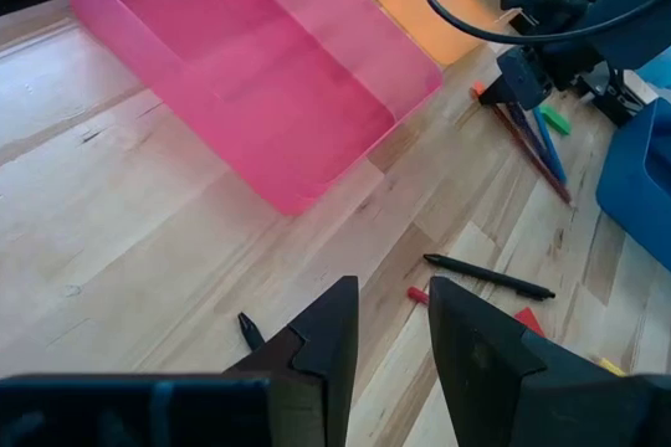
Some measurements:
The vertical direction in the picture that takes the pink rectangular plastic bin at x=292, y=78 to the dark pen at x=527, y=289 is down.
The horizontal direction the dark pen at x=527, y=289 must move in the image to reach the pink rectangular plastic bin at x=292, y=78 is left.
